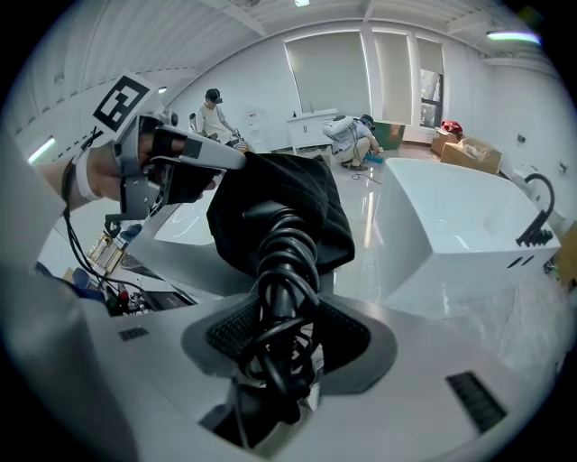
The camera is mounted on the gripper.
Q: what is distance of the spot at (242, 143) to the camera
Use centimeters. No need to be exact. Just the number.
A: 322
Q: what is distance of the spot at (399, 288) to the camera
Use centimeters. No need to be exact. Just the number.
A: 50
Q: what is distance of the spot at (360, 178) to the camera
Use centimeters. No need to be exact. Just the number.
A: 170
Q: what is distance of the spot at (356, 136) to the camera
Use centimeters. No need to be exact. Just the number.
A: 151
Q: what is distance of the spot at (322, 121) to the camera
Use centimeters. No need to be exact. Just the number.
A: 226
Q: what is distance of the spot at (358, 215) to the camera
Use centimeters. No need to be exact. Just the number.
A: 125
Q: The spot at (357, 193) is how far from the camera (centimeters)? No need to be exact. Just the number.
A: 148
Q: Next, the distance between the spot at (242, 143) and the spot at (322, 121). Use centimeters. No need to be exact. Just the number.
A: 217
